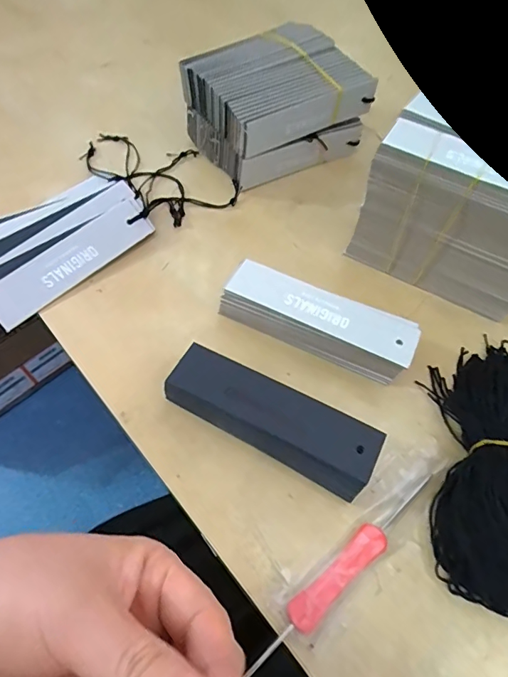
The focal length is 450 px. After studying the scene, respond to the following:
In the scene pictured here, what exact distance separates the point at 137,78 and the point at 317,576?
0.48 metres

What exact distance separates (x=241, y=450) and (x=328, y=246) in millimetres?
192

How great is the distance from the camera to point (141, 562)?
0.18m

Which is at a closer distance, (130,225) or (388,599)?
(388,599)

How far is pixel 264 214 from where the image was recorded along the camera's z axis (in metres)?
0.39

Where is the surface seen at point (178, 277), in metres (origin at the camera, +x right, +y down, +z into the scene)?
(-0.058, -0.046, 0.345)

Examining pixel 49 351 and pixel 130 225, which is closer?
pixel 130 225

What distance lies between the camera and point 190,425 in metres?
0.28

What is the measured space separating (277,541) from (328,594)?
36mm

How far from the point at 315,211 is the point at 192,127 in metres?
0.14

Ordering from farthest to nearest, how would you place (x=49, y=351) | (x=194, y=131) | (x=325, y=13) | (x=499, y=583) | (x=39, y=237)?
(x=49, y=351) → (x=325, y=13) → (x=194, y=131) → (x=39, y=237) → (x=499, y=583)

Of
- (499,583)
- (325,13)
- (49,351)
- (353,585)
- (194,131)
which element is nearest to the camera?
(499,583)

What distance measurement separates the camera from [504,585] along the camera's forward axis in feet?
0.70

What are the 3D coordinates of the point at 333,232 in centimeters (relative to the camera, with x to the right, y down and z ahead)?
(6.8, -9.1, 38.7)

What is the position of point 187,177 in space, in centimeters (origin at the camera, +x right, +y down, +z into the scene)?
(-5.9, -14.4, 40.4)

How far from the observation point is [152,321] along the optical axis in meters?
0.32

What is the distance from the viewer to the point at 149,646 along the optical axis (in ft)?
0.47

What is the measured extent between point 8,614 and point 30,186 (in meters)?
0.36

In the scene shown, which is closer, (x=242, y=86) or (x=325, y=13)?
(x=242, y=86)

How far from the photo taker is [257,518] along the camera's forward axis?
0.25 metres

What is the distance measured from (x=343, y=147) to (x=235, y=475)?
316 mm

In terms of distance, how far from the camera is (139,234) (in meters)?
0.35

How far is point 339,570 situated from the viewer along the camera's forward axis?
0.773 ft
